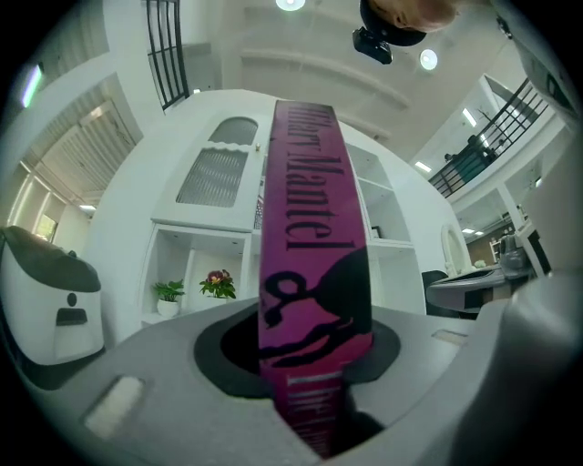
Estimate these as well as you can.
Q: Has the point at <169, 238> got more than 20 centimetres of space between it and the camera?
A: Yes
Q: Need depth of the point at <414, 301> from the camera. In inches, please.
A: 18.0 inches
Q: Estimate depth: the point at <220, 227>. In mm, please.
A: 327 millimetres
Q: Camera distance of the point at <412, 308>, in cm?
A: 45.4 centimetres
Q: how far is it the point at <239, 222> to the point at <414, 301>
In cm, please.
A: 76.7 centimetres
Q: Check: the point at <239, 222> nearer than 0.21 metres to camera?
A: No
